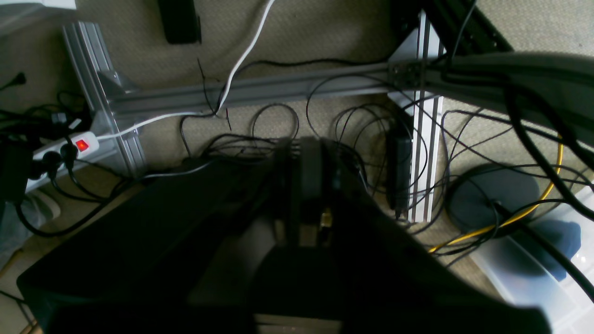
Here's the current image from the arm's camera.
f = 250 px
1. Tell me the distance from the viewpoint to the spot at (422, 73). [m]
It's about 0.492 m away.
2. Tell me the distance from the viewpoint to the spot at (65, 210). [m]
It's about 0.856 m away.
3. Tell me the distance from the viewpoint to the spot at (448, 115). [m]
It's about 0.625 m away.
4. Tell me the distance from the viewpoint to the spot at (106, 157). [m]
It's about 0.712 m away.
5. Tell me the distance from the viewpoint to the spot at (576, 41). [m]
It's about 0.546 m away.
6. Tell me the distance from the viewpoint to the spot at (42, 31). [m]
It's about 0.661 m away.
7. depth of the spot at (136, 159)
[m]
0.744 m from the camera.
